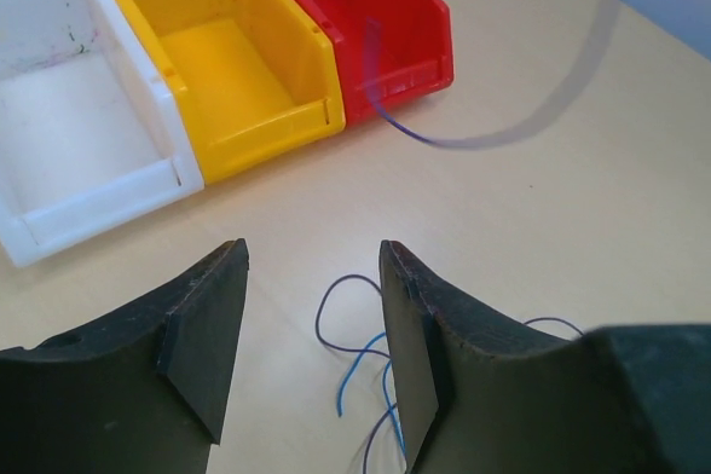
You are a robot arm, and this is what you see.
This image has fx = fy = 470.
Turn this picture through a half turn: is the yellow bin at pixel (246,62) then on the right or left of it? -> right
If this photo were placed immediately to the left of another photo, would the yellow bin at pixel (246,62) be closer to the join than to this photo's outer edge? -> no
